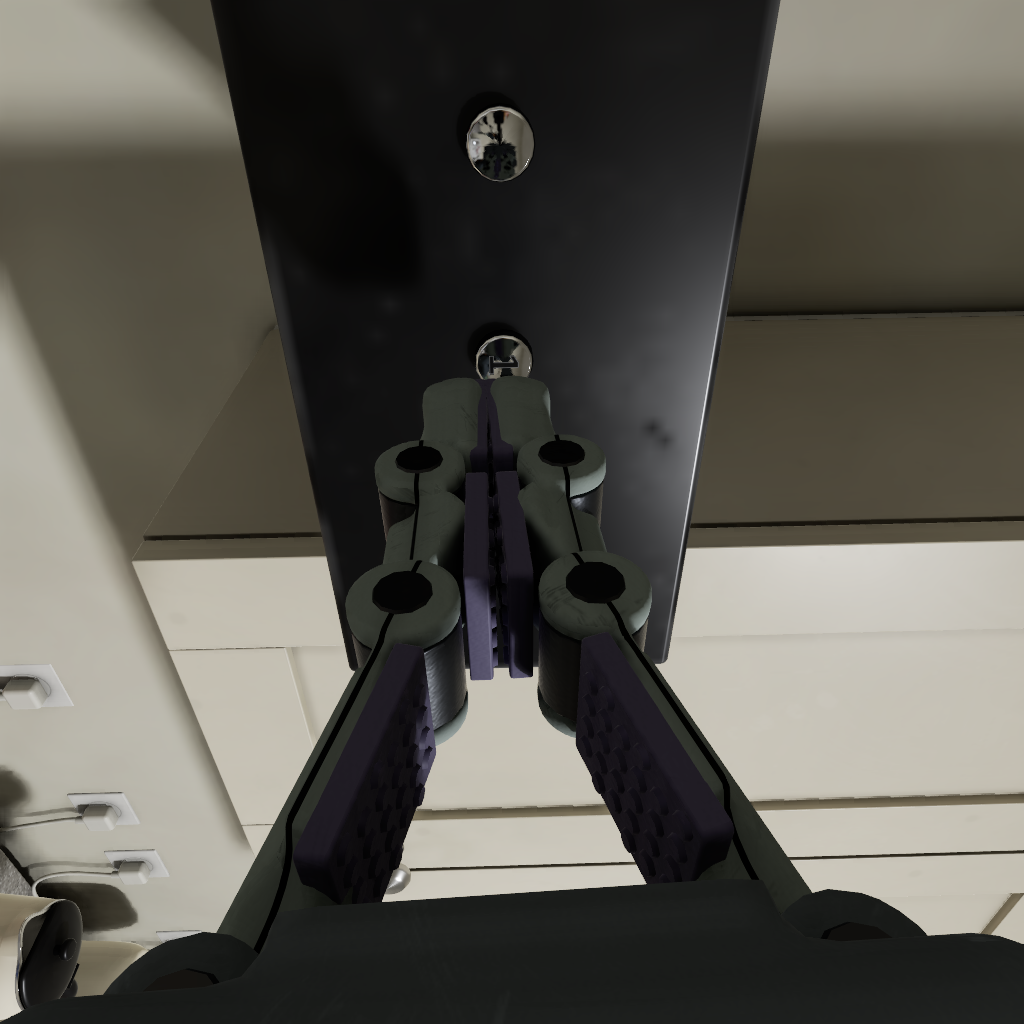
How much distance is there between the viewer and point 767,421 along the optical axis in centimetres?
50.4

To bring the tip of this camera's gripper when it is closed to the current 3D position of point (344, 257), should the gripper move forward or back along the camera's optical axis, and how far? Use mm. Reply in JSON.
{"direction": "forward", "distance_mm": 31}

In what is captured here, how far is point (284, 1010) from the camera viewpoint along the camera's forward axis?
0.148 ft

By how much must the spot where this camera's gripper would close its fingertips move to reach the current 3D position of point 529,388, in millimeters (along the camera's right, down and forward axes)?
(8, -15, 0)

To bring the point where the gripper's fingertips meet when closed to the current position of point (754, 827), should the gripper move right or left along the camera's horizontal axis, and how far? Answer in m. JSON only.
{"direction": "right", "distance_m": 0.029}

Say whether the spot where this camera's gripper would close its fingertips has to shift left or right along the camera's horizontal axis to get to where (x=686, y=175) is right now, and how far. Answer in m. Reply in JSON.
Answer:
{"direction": "right", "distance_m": 0.043}

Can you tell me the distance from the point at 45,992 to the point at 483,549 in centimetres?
108.5

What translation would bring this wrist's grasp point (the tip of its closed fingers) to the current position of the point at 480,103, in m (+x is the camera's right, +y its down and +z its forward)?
(-0.002, -0.078, 0.013)

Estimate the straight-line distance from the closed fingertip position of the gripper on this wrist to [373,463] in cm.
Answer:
7.4

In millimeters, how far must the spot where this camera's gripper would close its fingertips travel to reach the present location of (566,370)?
61

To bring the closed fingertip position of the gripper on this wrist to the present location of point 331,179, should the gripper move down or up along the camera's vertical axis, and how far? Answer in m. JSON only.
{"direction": "up", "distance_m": 0.065}

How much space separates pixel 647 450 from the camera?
8.07 inches

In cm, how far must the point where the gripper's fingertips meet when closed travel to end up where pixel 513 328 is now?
5.7

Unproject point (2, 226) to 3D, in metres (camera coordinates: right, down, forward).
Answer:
(-0.423, -0.237, 0.602)

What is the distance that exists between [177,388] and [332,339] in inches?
22.98

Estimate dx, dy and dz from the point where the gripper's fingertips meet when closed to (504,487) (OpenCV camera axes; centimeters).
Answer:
(0.3, 0.5, -2.5)

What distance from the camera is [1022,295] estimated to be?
2.164 feet

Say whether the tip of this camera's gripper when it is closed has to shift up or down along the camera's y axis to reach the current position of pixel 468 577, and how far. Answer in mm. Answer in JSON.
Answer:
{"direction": "down", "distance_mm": 17}

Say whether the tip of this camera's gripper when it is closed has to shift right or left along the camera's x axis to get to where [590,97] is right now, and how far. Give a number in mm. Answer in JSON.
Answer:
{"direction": "right", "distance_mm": 21}

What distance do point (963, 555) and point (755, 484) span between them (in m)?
0.117
